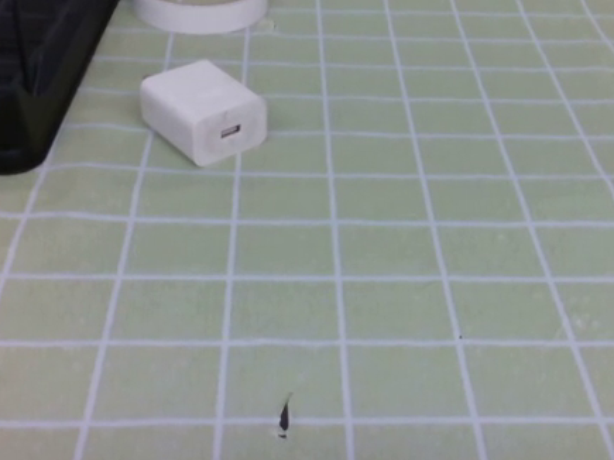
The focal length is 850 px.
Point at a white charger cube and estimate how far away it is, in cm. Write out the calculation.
Position in the image: (196, 106)
Edges: (158, 73), (249, 147)
Span in pixels = sqrt((249 - 158)^2 + (147 - 73)^2) = 117 px
Real span: about 6.2 cm
Distance from the camera = focal length * real span / span in pixels = 850 * 6.2 / 117 = 45.0 cm
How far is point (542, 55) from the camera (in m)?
0.569
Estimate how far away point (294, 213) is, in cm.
42.3
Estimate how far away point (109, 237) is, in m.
0.399
